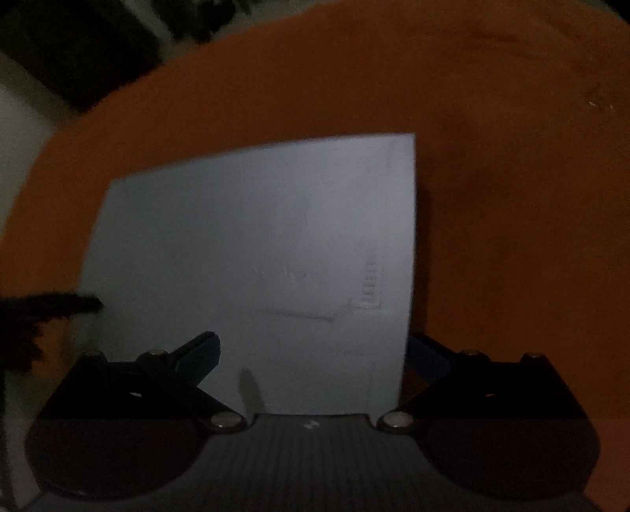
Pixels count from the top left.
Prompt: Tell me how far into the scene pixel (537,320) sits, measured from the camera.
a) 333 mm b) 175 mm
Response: b

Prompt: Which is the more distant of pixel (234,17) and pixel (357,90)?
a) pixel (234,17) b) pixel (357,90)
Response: a

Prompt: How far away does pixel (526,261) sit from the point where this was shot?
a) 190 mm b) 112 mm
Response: a

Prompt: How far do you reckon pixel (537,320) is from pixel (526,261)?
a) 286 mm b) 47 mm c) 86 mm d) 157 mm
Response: b

